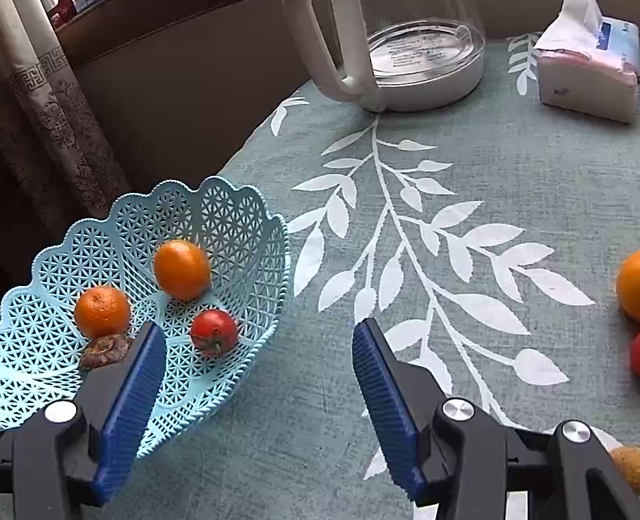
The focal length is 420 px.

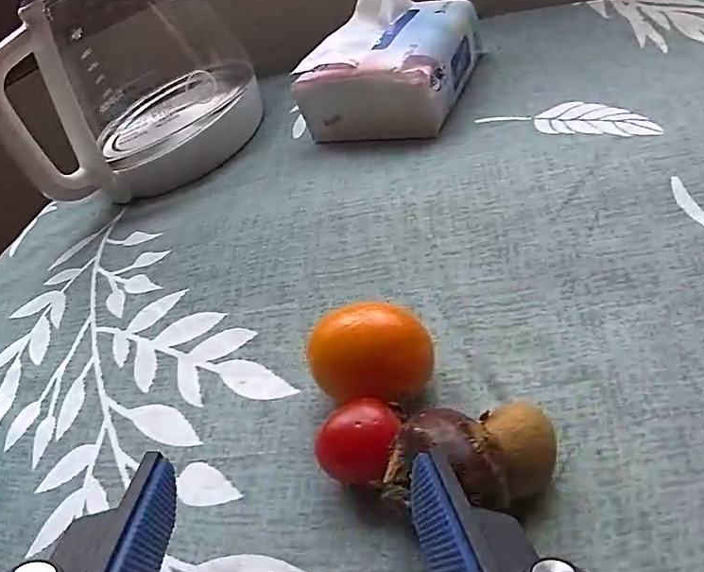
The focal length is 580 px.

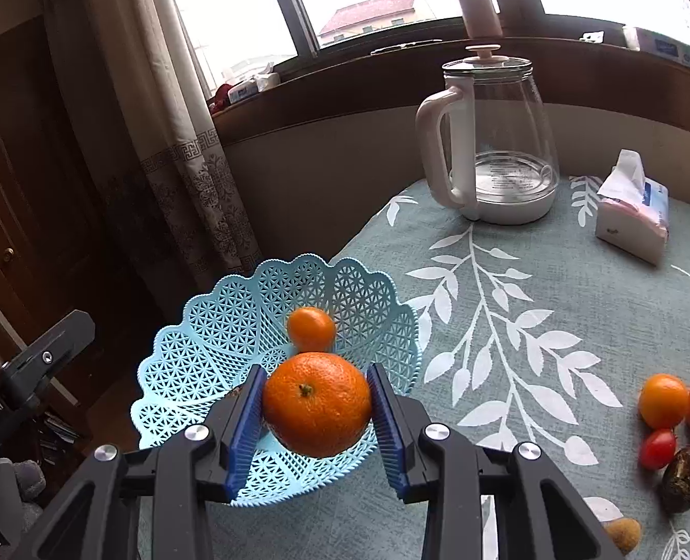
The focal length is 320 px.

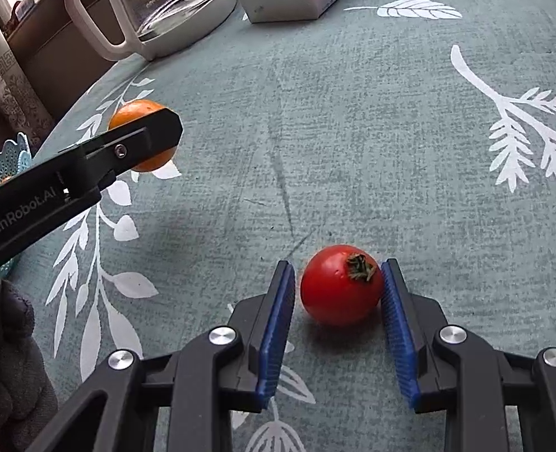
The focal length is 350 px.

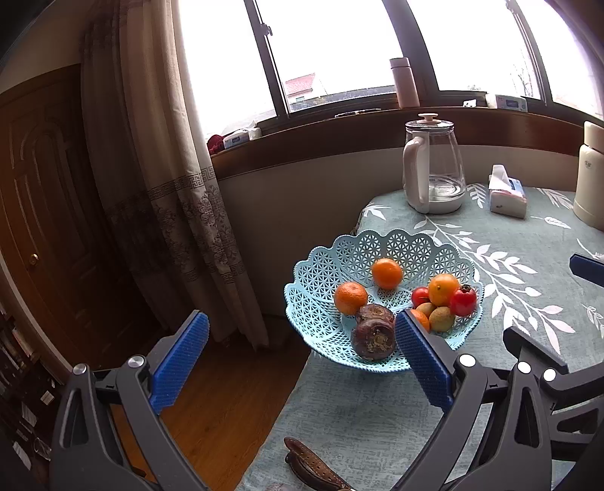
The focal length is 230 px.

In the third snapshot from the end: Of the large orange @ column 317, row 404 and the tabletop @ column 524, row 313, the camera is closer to the large orange.
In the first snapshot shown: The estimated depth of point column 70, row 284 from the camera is 11.0 inches.
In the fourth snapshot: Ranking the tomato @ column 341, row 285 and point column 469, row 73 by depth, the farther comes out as point column 469, row 73.
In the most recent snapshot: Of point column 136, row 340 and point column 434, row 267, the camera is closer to point column 434, row 267.
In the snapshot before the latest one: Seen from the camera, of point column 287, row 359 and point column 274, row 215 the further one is point column 274, row 215.
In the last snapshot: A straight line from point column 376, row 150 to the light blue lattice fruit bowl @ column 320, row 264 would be 19.0 inches long.
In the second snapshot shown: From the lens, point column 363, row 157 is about 13.4 inches away.
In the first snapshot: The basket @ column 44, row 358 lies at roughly 9.4 inches from the camera.
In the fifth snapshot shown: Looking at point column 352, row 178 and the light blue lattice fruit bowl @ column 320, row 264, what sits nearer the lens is the light blue lattice fruit bowl @ column 320, row 264.
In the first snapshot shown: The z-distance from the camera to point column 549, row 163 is 10.3 inches.
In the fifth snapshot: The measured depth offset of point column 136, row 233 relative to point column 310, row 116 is 11.2 inches.
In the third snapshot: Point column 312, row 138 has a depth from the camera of 26.9 inches.
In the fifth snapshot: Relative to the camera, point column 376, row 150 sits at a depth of 24.3 inches.
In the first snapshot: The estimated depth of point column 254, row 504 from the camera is 6.8 inches.
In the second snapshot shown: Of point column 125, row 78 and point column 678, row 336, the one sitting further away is point column 125, row 78.
